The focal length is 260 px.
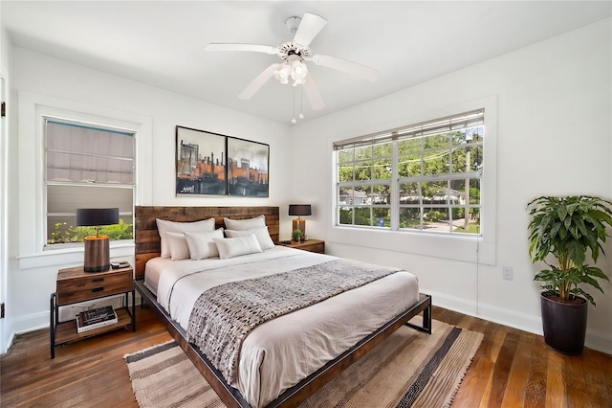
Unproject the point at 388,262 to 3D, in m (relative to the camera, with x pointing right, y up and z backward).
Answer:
(1.18, -0.84, -3.69)

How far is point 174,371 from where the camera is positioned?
1.97 metres

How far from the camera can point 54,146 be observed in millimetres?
2785

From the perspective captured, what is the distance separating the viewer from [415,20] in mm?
2156

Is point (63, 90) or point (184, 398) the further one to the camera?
point (63, 90)

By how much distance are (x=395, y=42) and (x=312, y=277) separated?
2.32 metres

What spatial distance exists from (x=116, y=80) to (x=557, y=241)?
4.80 meters

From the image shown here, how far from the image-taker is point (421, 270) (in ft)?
11.1

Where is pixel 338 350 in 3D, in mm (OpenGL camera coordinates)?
(202, -921, -1636)

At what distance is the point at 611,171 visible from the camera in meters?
2.18

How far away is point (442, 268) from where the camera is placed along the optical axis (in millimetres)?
3197

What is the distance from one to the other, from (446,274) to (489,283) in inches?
17.3

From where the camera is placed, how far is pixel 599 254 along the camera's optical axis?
2223mm

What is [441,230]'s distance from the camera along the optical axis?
3332mm

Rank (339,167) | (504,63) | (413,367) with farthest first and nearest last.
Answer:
(339,167), (504,63), (413,367)

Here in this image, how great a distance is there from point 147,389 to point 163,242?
5.69ft

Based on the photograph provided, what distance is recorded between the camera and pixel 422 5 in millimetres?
1990

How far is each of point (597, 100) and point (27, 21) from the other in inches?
193

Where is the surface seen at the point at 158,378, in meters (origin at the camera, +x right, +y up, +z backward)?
(-1.08, -1.27, -1.88)

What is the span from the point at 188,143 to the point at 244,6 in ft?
7.07

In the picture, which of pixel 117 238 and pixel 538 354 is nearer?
pixel 538 354

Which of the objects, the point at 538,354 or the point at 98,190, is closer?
the point at 538,354

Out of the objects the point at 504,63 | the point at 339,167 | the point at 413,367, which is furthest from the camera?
the point at 339,167
